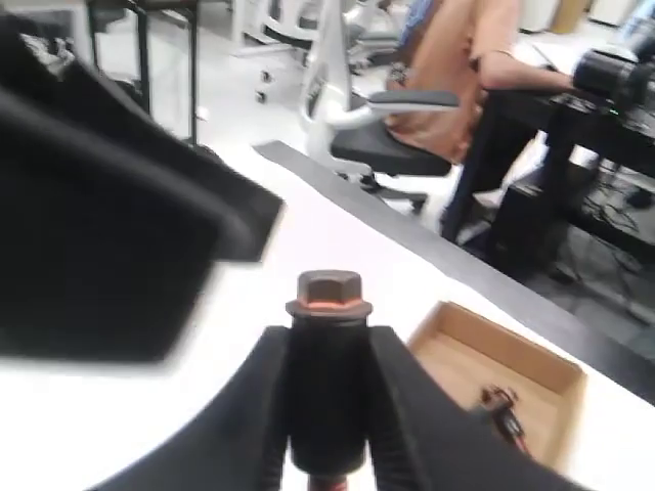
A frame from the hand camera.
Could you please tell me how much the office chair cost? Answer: Sorry, the photo can't show that.
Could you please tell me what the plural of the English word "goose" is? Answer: The plural of "goose" is "geese".
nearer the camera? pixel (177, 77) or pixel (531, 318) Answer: Pixel (531, 318)
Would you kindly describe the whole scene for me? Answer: Dark gripper parts fill the foreground, with a black object with a reddish-brown top between them, above a bright white surface. An open brown box with a dark and red item inside sits nearby. In the background there are office chairs, dark furniture and part of a person in orange-toned clothing.
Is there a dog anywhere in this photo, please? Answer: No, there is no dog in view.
